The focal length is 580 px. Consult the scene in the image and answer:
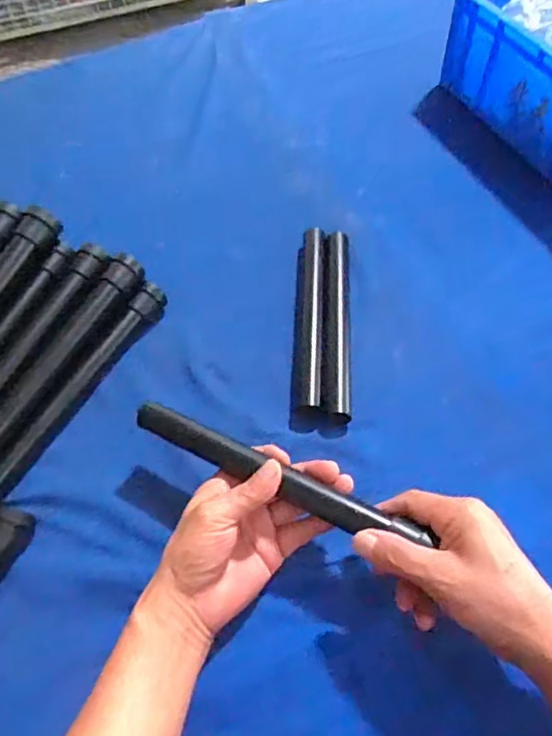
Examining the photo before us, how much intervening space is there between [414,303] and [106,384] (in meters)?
0.305

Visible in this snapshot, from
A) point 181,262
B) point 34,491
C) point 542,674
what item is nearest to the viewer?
point 542,674

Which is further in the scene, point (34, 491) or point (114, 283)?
point (114, 283)

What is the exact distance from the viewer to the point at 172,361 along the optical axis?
55.0cm

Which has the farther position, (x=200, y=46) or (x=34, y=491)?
(x=200, y=46)

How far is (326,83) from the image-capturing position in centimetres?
80.4

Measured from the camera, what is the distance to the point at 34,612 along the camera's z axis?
44.4 centimetres

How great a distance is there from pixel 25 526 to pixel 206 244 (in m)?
0.326

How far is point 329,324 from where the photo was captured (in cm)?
55.0

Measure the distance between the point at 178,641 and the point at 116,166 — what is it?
527 millimetres

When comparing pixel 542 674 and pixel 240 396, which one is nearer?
pixel 542 674

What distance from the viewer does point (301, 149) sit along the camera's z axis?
700 millimetres

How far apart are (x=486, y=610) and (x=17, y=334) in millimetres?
434

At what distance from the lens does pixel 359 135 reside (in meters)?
0.729

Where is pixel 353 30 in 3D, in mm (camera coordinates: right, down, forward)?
(114, -499, 851)

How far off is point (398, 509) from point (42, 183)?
541 millimetres

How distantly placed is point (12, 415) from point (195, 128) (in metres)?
0.423

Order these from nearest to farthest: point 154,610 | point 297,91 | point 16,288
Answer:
point 154,610 < point 16,288 < point 297,91

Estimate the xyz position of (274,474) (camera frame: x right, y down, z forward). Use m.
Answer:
(-0.001, 0.076, 0.412)

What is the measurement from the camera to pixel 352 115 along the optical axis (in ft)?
2.498

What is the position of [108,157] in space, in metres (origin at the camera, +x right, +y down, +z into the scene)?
(-0.200, -0.252, 0.688)

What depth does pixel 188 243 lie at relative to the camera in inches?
24.11

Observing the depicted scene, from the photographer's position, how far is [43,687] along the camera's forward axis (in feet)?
1.414
